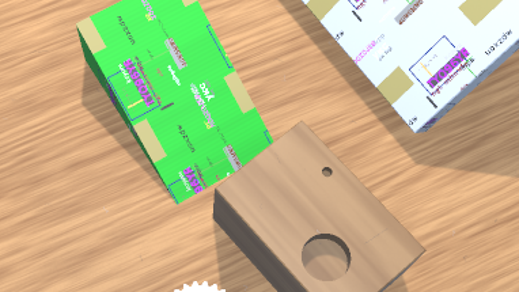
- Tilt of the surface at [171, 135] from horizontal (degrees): 20 degrees
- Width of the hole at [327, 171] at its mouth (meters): 0.004 metres
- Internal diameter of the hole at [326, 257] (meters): 0.020 metres
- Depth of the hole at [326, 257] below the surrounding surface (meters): 0.007 metres
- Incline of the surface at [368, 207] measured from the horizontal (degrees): 0 degrees
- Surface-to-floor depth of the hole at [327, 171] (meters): 0.004 metres
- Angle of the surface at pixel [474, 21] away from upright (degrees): 47 degrees
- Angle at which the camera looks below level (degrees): 66 degrees
